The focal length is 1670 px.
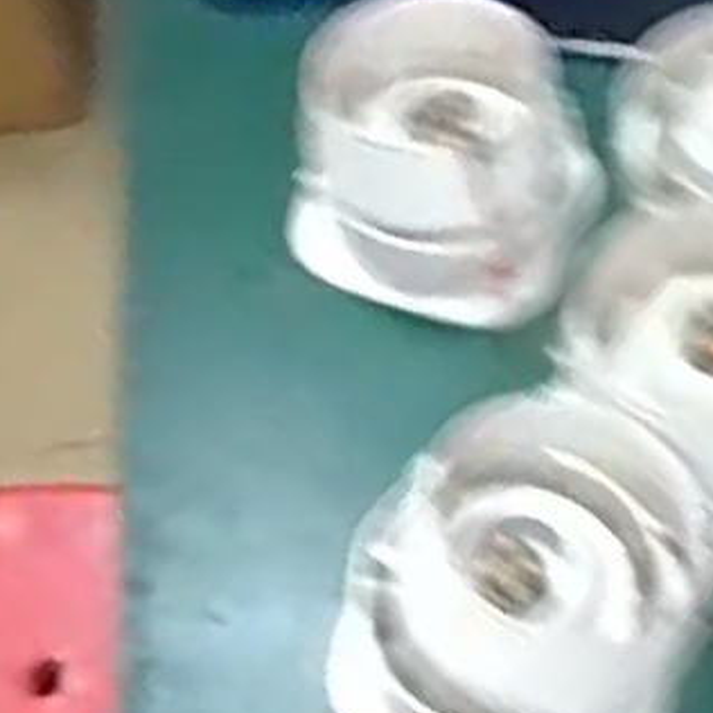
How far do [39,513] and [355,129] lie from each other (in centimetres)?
44.0

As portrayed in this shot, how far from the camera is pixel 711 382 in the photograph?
73.1cm

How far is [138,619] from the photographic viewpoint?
29.51 inches

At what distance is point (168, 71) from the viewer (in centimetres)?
96.0

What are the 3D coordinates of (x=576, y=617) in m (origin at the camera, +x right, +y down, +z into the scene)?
(0.088, 0.104, 0.674)

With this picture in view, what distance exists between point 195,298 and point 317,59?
14.0 centimetres

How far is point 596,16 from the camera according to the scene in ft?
3.142

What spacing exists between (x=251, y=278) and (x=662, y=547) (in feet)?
0.898

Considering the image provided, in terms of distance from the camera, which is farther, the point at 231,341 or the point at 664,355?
the point at 231,341

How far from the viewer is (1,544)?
1.126m

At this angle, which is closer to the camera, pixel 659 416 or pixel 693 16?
pixel 659 416

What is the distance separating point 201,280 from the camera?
879mm

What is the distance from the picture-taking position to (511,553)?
691 millimetres

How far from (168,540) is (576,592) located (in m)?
0.201

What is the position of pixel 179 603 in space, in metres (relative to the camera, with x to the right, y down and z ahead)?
(-0.077, 0.107, 0.755)

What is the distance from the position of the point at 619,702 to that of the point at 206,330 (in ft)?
0.977

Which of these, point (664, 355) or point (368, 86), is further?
point (368, 86)

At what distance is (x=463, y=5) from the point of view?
83.1cm

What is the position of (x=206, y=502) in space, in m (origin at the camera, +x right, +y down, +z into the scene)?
(-0.069, 0.067, 0.794)

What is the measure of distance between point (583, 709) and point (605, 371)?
0.151m

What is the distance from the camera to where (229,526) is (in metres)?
0.784
